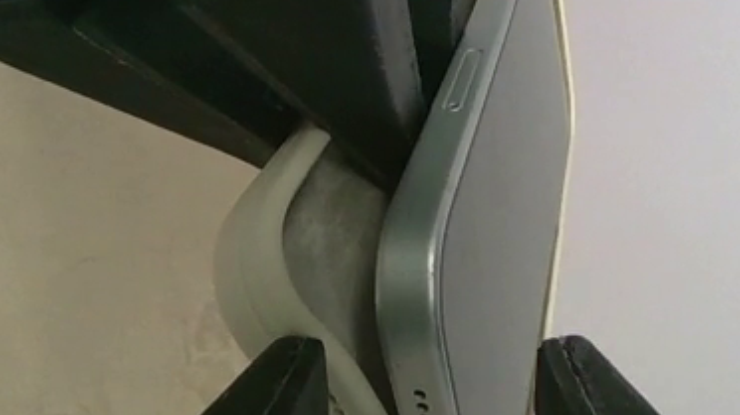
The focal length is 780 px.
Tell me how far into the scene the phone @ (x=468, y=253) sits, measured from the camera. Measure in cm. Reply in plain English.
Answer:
I'd estimate 10.0 cm.
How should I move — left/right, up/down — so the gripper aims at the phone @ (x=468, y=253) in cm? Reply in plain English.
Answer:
About 0.5 cm to the right and 1.2 cm up.
